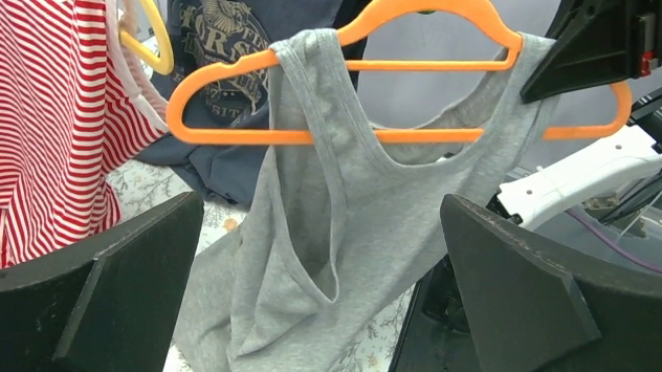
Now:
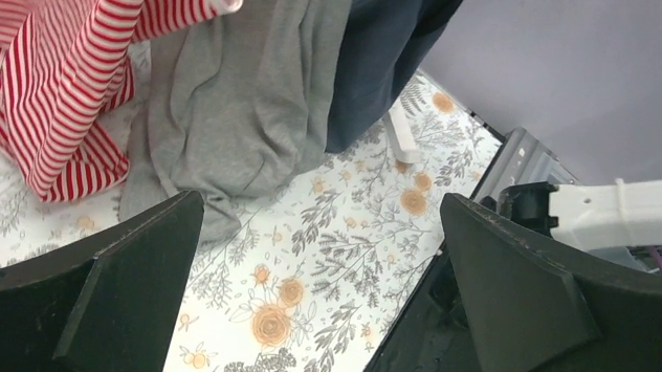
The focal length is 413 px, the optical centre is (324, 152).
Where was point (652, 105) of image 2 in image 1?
hidden
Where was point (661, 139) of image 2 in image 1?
[580, 116]
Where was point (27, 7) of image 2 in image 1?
[17, 170]
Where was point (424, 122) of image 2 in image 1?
hidden
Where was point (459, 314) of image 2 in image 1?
[454, 322]
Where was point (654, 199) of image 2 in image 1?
[561, 168]
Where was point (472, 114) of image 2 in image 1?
hidden
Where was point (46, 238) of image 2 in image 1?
hidden
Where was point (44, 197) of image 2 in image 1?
hidden
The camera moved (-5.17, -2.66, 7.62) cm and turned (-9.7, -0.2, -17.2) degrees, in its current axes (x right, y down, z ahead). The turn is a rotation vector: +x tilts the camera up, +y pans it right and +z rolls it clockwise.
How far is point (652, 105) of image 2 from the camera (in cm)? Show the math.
Same point in image 1: hidden, so can't triangulate
Depth by eye ≈ 60.3 cm
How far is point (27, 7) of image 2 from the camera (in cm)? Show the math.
Same point in image 1: (17, 170)
Lens distortion: small
Corrected for the turn = (17, 170) rotated by (9.7, 0.2, 17.2) degrees = (30, 7)
Parallax in x = 30 − 27 = 3 px, too small to triangulate
Depth by eye ≈ 43.1 cm
